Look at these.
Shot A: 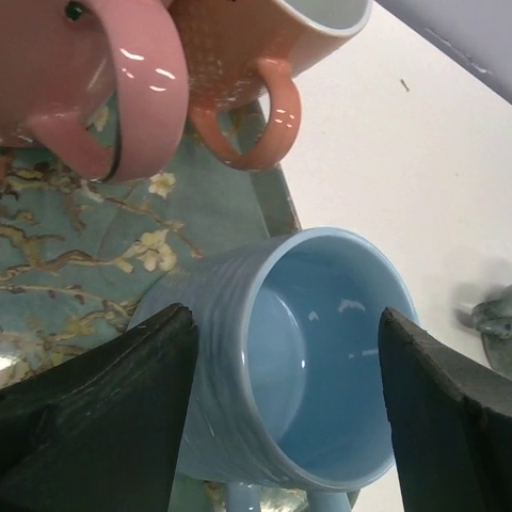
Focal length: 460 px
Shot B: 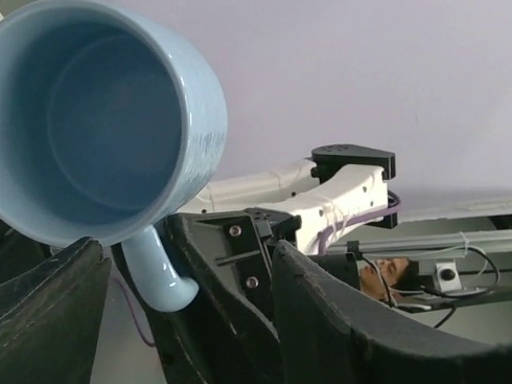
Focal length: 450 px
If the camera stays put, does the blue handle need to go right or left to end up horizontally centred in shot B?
Right.
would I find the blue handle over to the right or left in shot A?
Right.
